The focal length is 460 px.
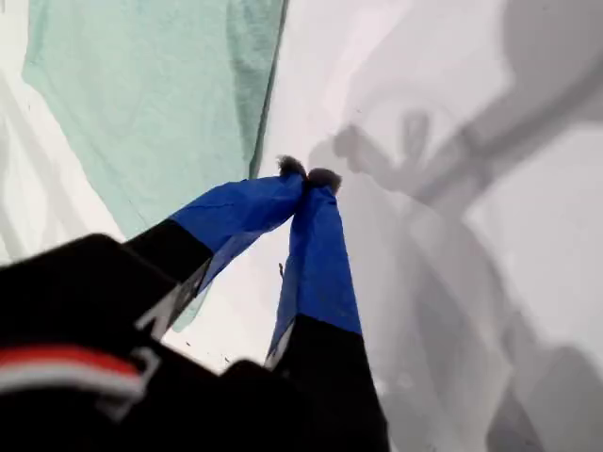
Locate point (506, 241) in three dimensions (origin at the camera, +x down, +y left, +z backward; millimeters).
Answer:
(5, -63, -140)

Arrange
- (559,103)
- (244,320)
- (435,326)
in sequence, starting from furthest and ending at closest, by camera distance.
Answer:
(244,320), (435,326), (559,103)

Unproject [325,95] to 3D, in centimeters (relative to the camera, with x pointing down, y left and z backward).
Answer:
(-5.0, -1.0, -17.7)

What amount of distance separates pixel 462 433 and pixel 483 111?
109 mm

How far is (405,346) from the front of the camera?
175mm

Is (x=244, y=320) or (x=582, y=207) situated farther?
(x=244, y=320)

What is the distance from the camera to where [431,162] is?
0.499 feet

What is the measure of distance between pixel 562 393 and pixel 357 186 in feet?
0.305

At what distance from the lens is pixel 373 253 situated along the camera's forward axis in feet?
0.583

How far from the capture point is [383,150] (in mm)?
163

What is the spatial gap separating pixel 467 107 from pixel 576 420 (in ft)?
0.316

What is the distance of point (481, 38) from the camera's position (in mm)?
131

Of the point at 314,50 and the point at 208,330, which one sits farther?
the point at 208,330

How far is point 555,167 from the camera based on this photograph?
0.406ft

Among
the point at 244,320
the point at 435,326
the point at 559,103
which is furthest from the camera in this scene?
the point at 244,320

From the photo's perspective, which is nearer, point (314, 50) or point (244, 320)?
point (314, 50)

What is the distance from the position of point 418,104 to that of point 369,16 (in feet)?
0.115

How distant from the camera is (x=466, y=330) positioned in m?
0.156

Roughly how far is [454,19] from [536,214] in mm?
61

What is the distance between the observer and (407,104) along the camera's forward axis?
15.3 centimetres

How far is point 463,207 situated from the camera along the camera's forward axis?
14.8 centimetres

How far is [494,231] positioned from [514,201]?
0.012 metres

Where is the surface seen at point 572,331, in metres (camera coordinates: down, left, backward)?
(0.030, -0.077, -0.131)
